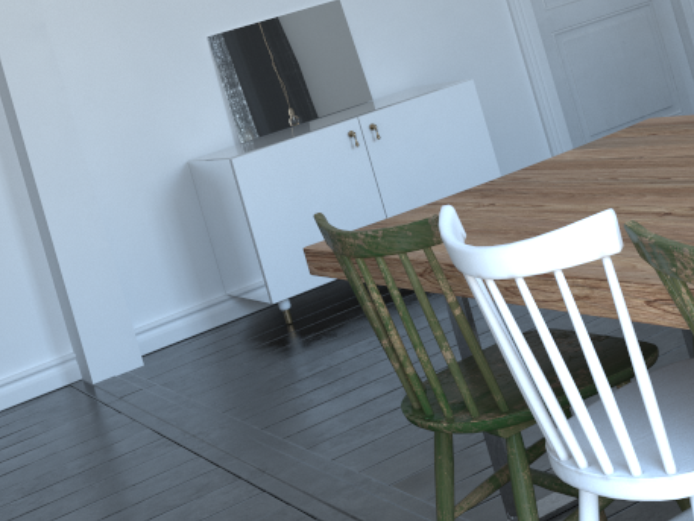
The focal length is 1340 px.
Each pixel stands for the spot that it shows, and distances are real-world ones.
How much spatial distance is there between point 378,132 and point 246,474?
213cm

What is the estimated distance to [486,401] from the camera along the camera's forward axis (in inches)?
100.0

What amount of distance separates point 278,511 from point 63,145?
2.39m

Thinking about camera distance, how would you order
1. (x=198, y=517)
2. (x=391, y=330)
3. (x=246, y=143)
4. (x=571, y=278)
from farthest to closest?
1. (x=246, y=143)
2. (x=198, y=517)
3. (x=391, y=330)
4. (x=571, y=278)

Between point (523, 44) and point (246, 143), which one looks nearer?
point (523, 44)

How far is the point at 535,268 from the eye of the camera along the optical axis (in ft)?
6.34

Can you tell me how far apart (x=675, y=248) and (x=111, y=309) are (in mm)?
4196

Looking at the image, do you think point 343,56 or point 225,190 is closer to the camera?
point 225,190

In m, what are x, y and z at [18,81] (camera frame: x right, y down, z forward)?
(-1.34, -0.72, 5.41)

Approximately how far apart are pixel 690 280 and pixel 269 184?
12.9ft

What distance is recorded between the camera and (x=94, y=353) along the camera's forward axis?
5.62 metres

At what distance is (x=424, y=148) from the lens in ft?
19.1

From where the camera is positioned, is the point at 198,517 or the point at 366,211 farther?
the point at 366,211

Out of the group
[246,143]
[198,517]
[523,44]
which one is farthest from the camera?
[246,143]

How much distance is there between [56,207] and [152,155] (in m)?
0.55

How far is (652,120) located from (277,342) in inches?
95.4

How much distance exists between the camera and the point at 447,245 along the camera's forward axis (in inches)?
82.8

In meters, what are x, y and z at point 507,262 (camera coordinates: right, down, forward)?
(0.23, 0.00, 1.96)

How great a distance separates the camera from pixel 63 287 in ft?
18.4

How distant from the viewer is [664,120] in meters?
3.30

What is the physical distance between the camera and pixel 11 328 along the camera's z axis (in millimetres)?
5665

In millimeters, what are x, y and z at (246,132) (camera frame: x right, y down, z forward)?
(-451, -568, 6019)

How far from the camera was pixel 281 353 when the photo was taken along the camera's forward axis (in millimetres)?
5253
